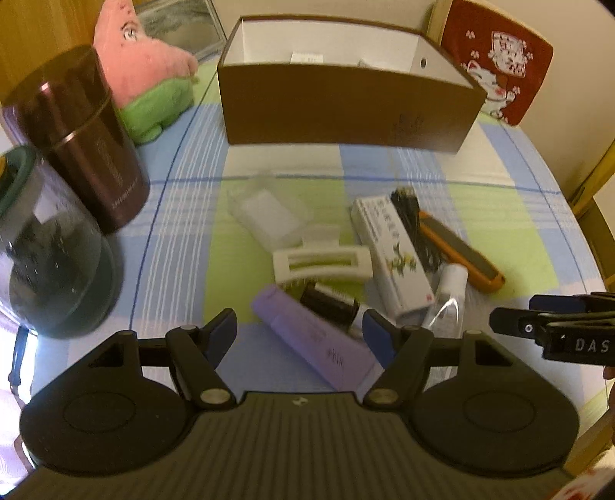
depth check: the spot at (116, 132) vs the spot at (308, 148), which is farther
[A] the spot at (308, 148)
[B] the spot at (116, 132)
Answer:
A
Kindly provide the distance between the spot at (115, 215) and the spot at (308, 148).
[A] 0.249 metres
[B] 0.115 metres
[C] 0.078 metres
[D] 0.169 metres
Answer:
A
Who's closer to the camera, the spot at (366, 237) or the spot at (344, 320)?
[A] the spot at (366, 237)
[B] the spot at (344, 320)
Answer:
B
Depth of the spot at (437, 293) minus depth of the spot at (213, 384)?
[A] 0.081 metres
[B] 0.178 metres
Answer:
B
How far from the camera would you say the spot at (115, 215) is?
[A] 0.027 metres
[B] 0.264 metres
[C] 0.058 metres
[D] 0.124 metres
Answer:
B
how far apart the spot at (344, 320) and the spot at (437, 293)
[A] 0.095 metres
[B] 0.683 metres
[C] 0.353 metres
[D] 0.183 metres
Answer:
A
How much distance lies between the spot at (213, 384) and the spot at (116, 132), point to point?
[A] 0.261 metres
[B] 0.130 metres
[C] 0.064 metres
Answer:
A
